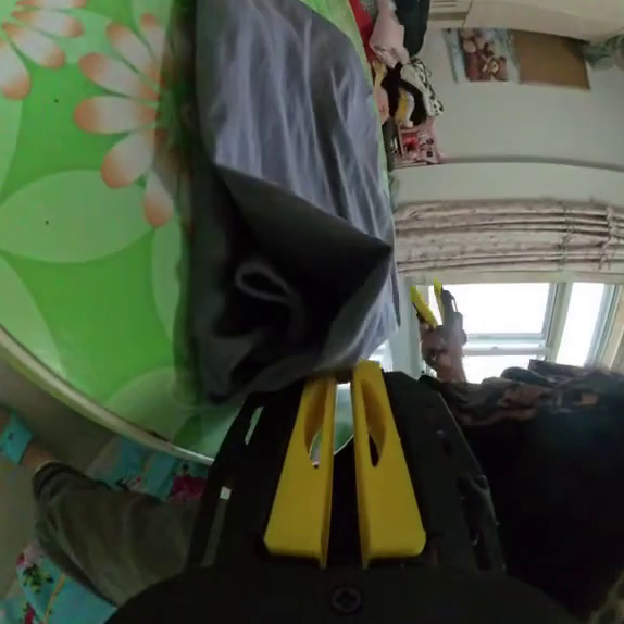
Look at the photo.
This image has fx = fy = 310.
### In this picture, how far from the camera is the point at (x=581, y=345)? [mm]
About 2382 mm from the camera.

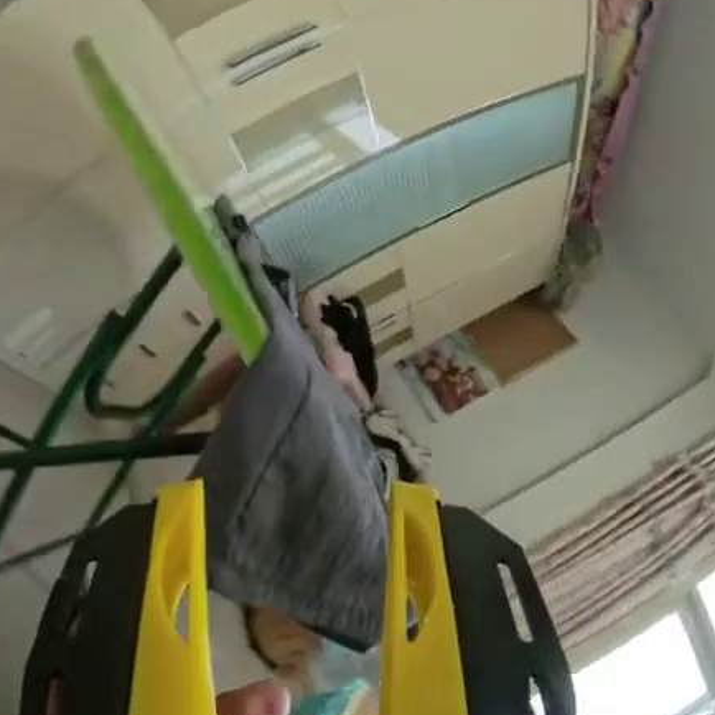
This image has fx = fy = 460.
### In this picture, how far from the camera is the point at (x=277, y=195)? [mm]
About 1395 mm from the camera.

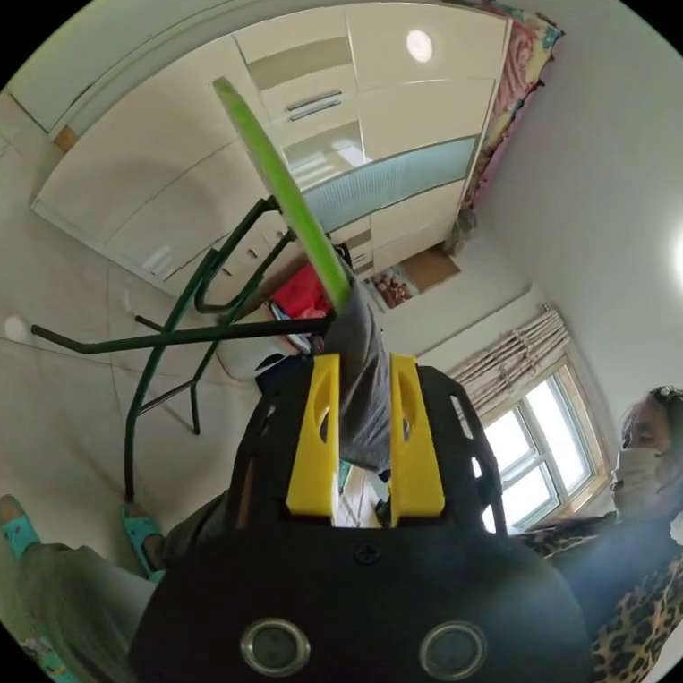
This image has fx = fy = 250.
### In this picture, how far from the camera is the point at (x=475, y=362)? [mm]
About 2115 mm from the camera.

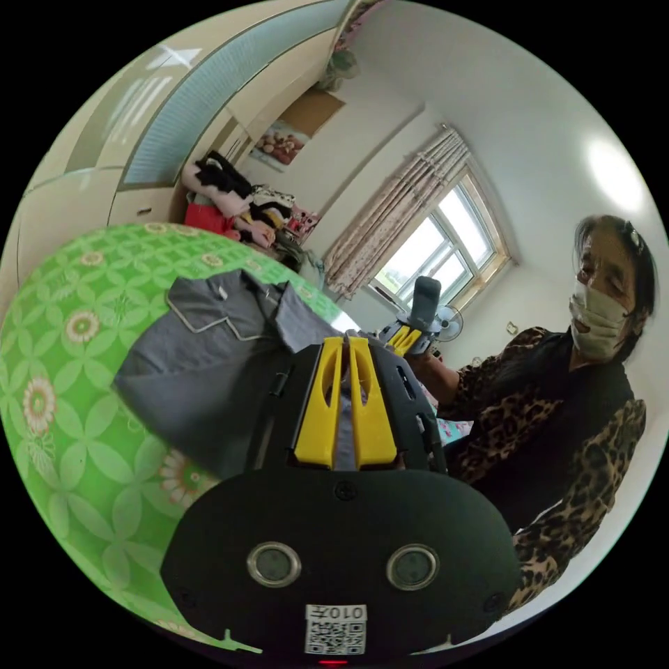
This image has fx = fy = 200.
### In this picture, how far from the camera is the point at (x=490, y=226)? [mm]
About 2140 mm from the camera.

